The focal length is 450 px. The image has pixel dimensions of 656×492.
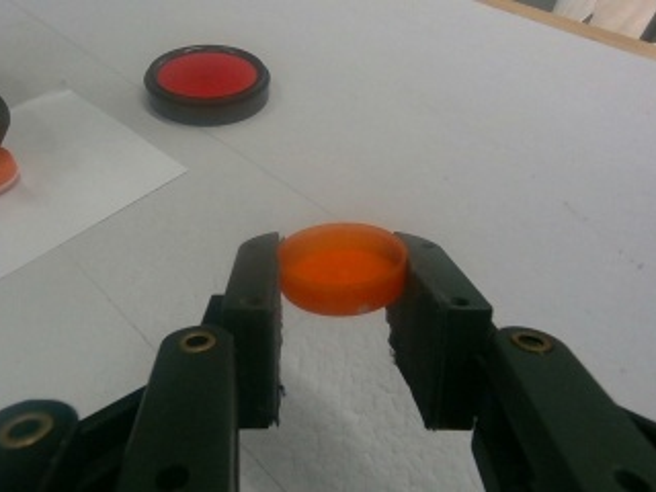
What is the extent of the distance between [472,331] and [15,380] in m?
0.136

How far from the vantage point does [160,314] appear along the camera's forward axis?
15.3 centimetres

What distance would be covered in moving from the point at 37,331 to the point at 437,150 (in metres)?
0.196

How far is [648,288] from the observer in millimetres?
185

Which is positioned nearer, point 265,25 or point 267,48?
point 267,48

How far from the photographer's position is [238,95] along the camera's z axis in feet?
0.754

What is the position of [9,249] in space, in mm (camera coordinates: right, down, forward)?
(-124, 1, 164)

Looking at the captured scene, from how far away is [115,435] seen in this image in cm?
6.1

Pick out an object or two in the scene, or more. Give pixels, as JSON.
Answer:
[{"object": "orange cap", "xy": [341, 269]}]

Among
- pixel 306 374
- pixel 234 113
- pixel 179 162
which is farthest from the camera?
pixel 234 113

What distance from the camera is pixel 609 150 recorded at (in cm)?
25.1

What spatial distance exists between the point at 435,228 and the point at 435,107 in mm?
102

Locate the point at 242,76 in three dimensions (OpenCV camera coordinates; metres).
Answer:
(-0.047, -0.094, 0.245)

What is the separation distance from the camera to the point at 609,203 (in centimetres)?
21.9

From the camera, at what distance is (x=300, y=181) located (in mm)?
208

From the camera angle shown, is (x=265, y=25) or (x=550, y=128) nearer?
(x=550, y=128)

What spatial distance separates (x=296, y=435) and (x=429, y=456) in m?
0.039

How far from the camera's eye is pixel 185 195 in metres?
0.194
